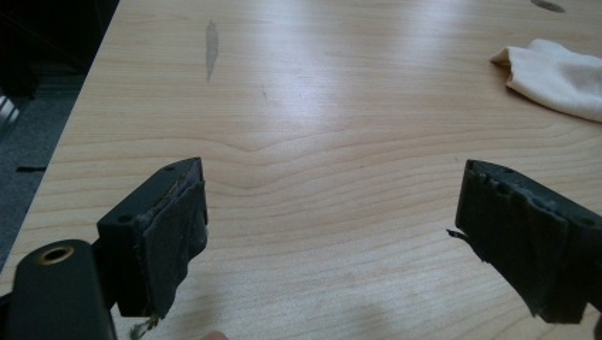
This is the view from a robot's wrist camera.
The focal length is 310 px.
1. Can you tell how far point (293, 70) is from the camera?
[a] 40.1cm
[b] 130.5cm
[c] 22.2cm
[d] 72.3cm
c
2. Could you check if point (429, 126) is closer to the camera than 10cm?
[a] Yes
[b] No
b
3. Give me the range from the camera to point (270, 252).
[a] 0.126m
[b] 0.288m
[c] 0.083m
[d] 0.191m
a
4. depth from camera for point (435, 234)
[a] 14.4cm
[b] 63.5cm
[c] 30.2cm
a
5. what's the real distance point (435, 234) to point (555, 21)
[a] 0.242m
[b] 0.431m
b
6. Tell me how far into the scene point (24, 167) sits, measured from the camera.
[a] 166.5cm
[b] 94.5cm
b
